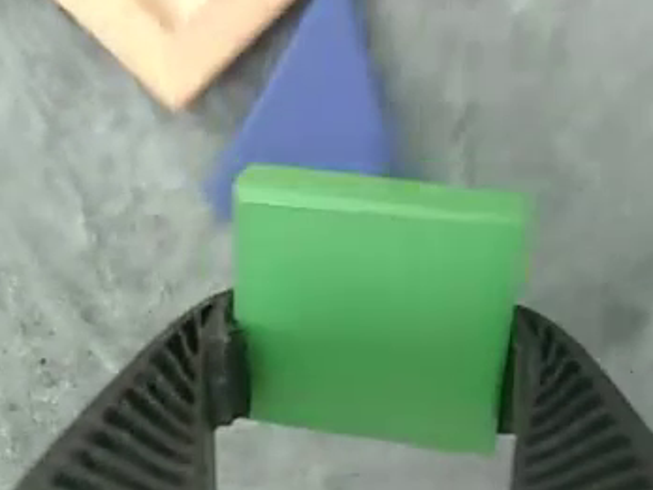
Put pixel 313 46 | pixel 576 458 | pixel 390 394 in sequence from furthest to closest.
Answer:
pixel 313 46
pixel 390 394
pixel 576 458

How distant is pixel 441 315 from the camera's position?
0.385 ft

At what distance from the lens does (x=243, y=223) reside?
0.12m

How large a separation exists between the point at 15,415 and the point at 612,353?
0.12 metres

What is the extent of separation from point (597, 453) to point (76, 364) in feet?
0.34

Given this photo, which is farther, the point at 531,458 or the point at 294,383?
the point at 294,383

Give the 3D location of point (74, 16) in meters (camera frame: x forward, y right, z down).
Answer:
(0.143, -0.042, -0.038)

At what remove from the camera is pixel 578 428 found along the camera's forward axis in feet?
0.33

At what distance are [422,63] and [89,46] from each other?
60mm

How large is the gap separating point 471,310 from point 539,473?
0.093ft

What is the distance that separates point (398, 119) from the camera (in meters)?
0.16

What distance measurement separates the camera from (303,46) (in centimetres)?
14.8

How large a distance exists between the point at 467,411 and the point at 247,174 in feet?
0.15

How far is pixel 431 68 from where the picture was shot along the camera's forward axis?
158 millimetres

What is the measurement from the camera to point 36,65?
0.15 m

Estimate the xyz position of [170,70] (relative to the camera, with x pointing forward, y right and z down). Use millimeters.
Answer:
(146, -27, -30)

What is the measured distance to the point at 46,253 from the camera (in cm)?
16.2

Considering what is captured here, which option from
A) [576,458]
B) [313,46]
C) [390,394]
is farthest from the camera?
[313,46]

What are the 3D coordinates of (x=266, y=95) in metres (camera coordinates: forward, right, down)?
(0.149, -0.011, -0.026)

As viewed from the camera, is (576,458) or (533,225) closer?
(576,458)

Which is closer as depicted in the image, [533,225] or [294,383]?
[294,383]

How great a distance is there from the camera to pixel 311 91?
0.15 meters

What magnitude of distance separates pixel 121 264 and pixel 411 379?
66 millimetres
